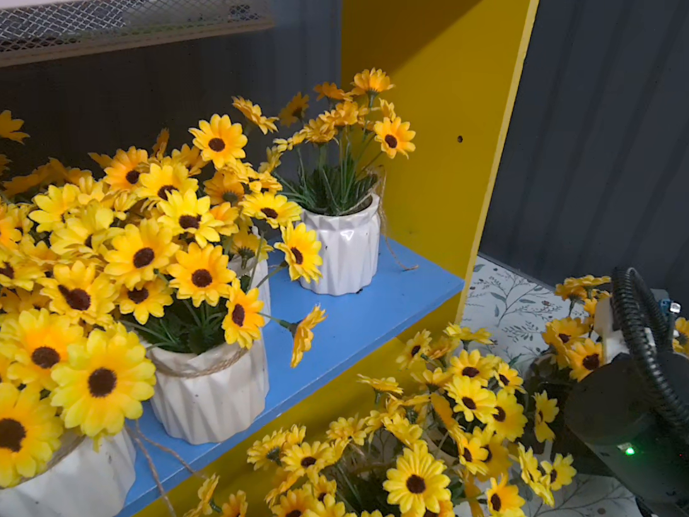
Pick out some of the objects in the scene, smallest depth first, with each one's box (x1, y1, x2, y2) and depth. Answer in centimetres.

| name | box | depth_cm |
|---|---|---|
| white ceramic pot | [148, 340, 269, 444] | 27.9 |
| white ceramic pot | [299, 193, 381, 295] | 39.4 |
| yellow artificial flower plant | [234, 69, 415, 216] | 40.4 |

